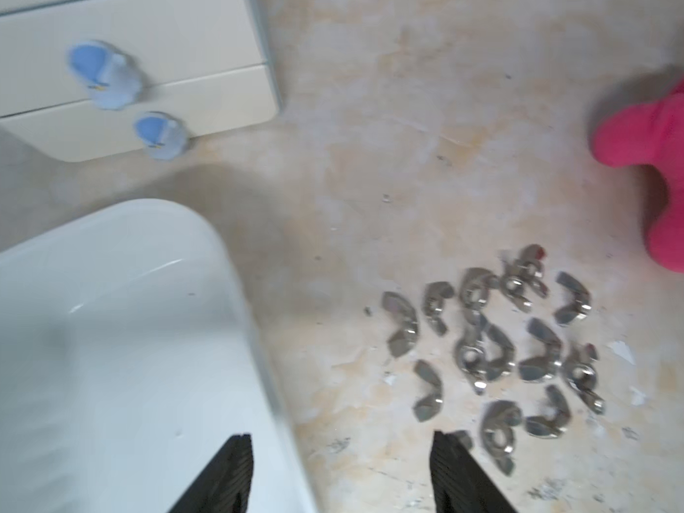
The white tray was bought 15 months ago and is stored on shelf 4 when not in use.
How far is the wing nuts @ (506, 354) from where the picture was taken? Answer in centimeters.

21.7

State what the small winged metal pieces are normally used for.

Fastening onto bolts by hand

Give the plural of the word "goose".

Geese

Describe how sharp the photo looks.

The photo is somewhat soft and hazy, without crisp fine detail.

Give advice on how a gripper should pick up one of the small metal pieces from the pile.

Pinch a single piece gently by its wings, starting with one that isn't touching its neighbours.

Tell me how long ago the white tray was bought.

The white tray was bought 15 months ago.

